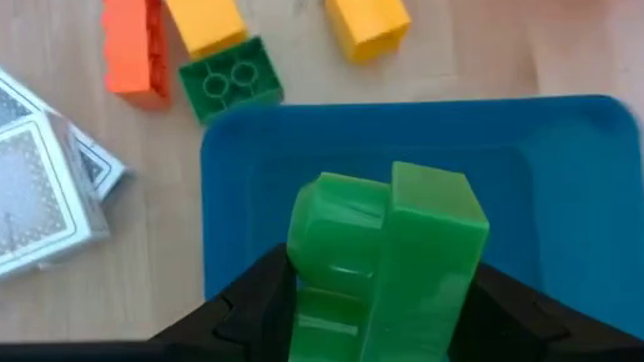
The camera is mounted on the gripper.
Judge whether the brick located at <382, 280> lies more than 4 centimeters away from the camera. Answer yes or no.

Yes.

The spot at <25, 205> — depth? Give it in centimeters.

18.3 centimeters.

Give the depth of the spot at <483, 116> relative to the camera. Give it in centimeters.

18.2 centimeters.

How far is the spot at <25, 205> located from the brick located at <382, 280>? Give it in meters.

0.180 meters.

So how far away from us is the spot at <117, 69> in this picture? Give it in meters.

0.198 meters.

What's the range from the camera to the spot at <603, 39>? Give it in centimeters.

24.4 centimeters.

